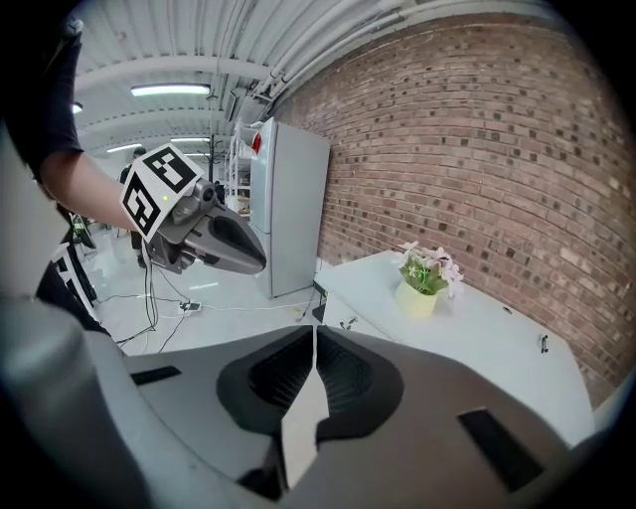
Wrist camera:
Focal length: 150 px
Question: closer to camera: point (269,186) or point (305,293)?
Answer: point (269,186)

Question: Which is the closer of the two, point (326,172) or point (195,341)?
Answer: point (195,341)

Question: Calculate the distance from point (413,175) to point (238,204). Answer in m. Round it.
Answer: approximately 2.3 m

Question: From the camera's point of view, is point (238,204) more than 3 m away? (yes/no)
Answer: no

